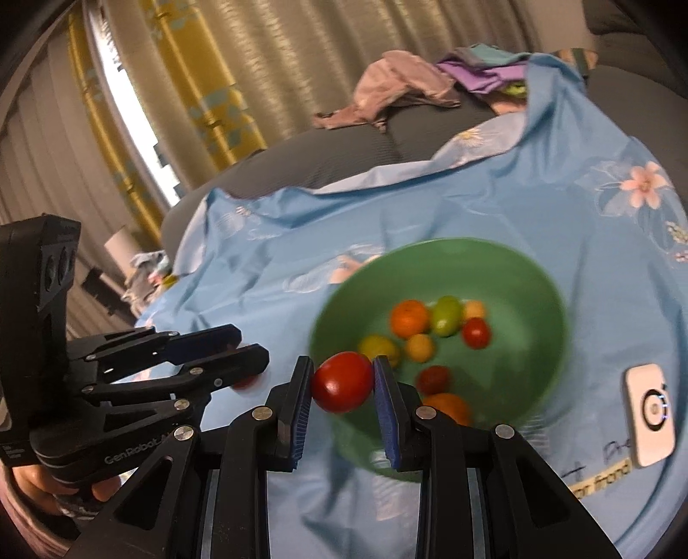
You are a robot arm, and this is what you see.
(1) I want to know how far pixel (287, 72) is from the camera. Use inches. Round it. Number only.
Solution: 29
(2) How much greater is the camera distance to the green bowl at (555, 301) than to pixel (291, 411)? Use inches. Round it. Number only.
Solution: 3
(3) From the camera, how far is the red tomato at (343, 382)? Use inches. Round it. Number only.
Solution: 4
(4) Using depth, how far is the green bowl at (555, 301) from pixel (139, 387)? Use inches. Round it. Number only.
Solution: 10
